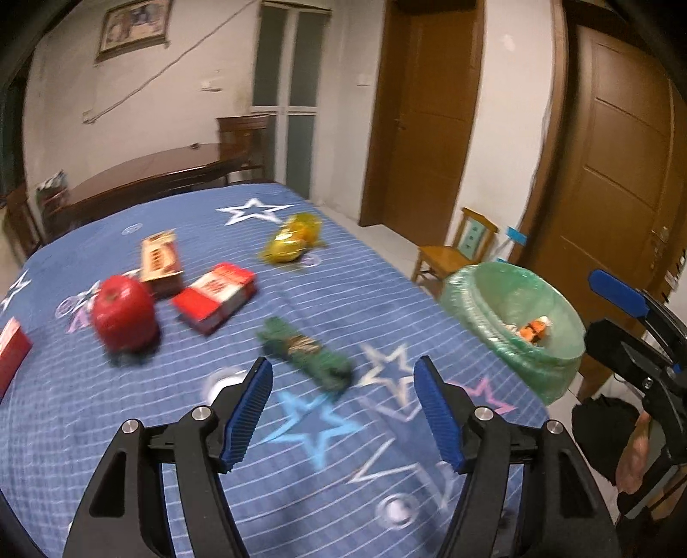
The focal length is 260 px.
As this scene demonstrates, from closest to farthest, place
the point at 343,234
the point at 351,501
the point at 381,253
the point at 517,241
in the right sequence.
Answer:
the point at 351,501, the point at 343,234, the point at 517,241, the point at 381,253

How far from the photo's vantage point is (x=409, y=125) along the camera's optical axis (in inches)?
63.27

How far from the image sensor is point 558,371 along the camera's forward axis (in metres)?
0.251

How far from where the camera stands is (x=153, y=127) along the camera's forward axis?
1.251m

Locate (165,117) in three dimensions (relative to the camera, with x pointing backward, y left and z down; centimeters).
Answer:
(-126.7, 129.7, -127.4)

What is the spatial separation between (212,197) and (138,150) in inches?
65.56

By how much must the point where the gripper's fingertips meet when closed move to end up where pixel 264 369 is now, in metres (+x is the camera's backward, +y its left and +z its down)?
(0.029, 0.032, -0.003)

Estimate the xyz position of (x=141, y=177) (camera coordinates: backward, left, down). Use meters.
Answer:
(-0.731, 0.792, -0.453)

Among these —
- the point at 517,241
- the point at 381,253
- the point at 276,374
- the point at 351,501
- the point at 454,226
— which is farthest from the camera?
the point at 381,253

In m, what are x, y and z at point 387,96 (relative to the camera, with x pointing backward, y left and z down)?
(-1.532, -0.327, -1.446)

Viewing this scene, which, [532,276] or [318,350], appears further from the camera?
[532,276]

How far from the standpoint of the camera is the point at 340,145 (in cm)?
206.5

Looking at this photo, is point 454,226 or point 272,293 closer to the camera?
point 272,293

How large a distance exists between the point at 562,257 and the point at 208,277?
1.510m

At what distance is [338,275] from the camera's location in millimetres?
326

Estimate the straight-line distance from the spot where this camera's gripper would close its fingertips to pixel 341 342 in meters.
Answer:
0.109

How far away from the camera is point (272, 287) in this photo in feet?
0.959

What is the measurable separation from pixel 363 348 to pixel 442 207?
1.663 m

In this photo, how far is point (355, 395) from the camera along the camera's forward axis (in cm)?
19.6

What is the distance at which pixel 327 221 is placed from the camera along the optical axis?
1.505 feet

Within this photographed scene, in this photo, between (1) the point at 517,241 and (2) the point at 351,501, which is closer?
(2) the point at 351,501

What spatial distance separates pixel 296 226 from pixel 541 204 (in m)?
1.229

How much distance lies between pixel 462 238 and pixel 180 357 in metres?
1.435

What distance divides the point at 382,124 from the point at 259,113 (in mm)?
990

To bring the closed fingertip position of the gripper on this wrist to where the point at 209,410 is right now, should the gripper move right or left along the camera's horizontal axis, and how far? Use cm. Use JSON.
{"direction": "left", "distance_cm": 4.2}

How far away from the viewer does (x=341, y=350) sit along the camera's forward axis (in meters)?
0.230

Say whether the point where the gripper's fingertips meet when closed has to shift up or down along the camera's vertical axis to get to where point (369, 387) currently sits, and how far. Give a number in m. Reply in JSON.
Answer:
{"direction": "down", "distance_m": 0.042}
